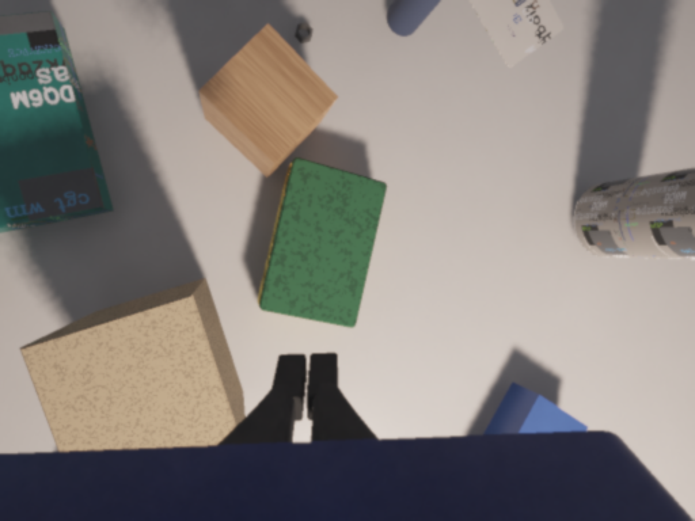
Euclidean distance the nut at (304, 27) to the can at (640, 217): 229 mm.
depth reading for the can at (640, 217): 268 mm.
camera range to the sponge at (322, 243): 254 mm.
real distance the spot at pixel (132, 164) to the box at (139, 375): 134 mm.
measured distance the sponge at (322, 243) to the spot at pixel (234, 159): 73 mm.
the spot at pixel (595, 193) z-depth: 309 mm.
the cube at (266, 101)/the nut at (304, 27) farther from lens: The nut.
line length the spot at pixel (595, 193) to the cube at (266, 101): 228 mm.
